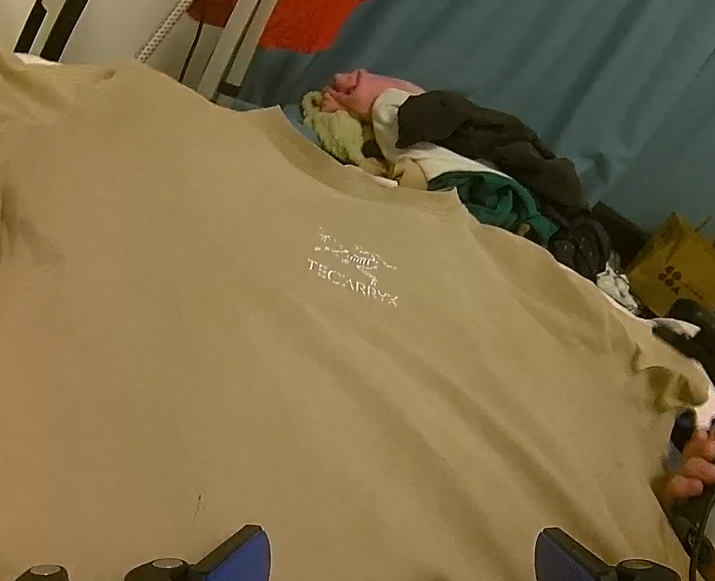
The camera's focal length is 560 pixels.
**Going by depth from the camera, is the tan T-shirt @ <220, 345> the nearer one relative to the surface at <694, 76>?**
Yep

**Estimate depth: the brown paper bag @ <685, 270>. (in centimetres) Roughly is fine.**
Approx. 143 cm

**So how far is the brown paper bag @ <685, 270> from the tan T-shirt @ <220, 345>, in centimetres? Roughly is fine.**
Approx. 158 cm

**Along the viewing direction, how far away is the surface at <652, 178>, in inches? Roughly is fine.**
Approx. 62 in

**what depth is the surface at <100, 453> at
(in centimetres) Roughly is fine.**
Approx. 16 cm

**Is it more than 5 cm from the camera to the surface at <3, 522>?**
Yep

